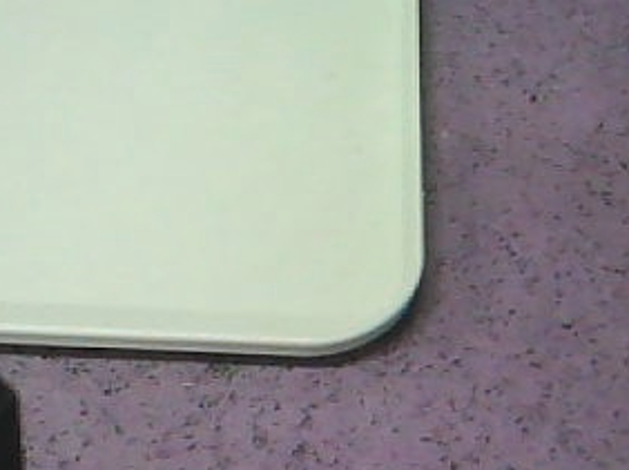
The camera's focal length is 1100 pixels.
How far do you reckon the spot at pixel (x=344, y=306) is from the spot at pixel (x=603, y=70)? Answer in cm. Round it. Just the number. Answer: 15
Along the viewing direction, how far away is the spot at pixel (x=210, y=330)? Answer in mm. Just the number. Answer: 316
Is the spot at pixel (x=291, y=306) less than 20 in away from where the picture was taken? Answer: yes
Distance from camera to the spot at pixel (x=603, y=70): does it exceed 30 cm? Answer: yes
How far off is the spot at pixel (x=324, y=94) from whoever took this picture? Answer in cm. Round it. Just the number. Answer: 39
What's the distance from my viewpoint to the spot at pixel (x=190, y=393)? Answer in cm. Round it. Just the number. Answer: 31
